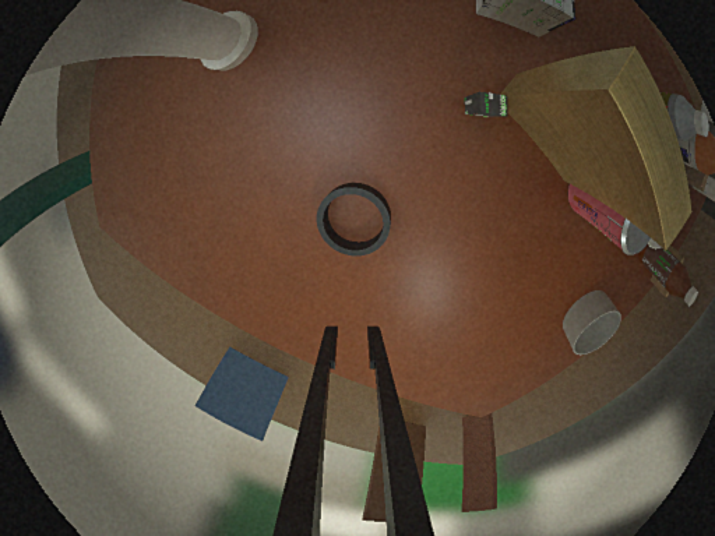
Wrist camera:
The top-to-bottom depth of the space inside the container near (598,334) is 5.6 cm.
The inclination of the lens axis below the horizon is 54 deg.
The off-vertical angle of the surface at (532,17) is 0 deg.
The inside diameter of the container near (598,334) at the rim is 11.4 cm.
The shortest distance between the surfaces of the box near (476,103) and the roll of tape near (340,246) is 14.2 cm.
